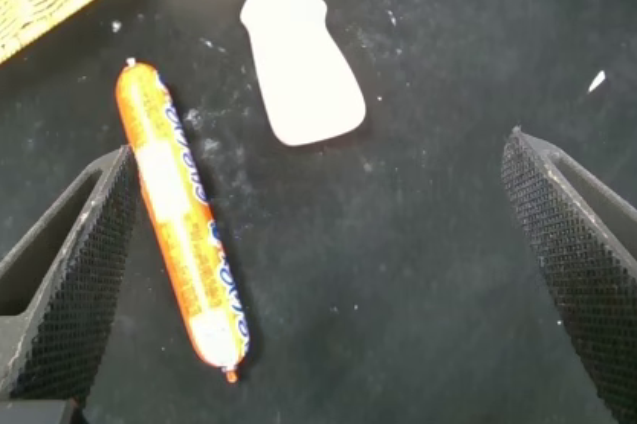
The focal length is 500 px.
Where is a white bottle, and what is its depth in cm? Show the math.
Pixel: (309, 84)
Opposite edges: (254, 59), (330, 36)
Size in the image = sqrt((330 - 254)^2 + (59 - 36)^2) = 79 px
Physical size ≈ 4.7 cm
Distance from the camera = focal length * physical size / size in the image = 500 * 4.7 / 79 = 29.7 cm
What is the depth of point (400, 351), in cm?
26.2
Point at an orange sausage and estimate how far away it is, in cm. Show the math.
Pixel: (173, 191)
Opposite edges: (129, 61), (235, 380)
Size in the image = sqrt((235 - 129)^2 + (380 - 61)^2) = 336 px
Physical size ≈ 17.5 cm
Distance from the camera = focal length * physical size / size in the image = 500 * 17.5 / 336 = 26.0 cm
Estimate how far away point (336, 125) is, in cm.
27.4
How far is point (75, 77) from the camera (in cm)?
28.6
